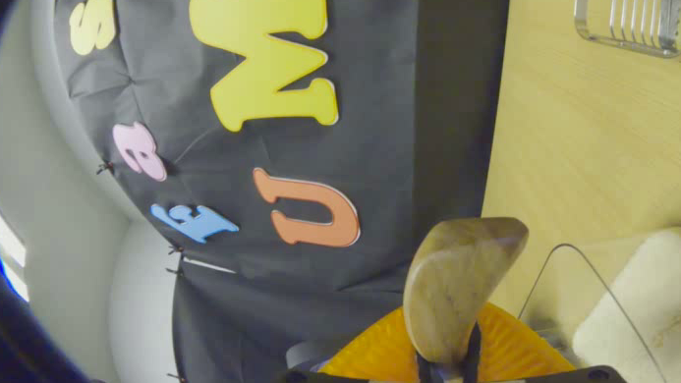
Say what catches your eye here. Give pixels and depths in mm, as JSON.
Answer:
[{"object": "wooden spoon", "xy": [459, 284], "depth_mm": 91}, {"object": "chopstick holder", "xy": [678, 4], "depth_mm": 109}, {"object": "worktop", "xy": [678, 141], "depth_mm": 158}]

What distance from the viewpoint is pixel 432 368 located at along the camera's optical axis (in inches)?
3.63

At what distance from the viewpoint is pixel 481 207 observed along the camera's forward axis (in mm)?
814

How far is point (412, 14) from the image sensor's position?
49.4 centimetres

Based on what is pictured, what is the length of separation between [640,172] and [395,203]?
0.618 m

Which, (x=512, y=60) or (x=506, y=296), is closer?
(x=512, y=60)

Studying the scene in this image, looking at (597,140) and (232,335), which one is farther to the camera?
(232,335)

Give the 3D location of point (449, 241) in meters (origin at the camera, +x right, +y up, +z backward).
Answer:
(0.033, -0.017, -0.094)

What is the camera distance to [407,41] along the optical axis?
0.532 meters

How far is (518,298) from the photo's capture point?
0.556 meters

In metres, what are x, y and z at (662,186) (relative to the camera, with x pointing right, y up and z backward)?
(0.285, 0.003, -0.184)

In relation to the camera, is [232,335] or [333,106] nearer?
[333,106]

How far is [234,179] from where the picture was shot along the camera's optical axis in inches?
32.32

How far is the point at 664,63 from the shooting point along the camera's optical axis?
0.511ft

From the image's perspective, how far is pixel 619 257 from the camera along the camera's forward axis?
0.815ft

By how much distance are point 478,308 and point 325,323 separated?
1.109 metres

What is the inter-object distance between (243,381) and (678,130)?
1.492 m

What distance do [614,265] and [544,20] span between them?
0.414 meters
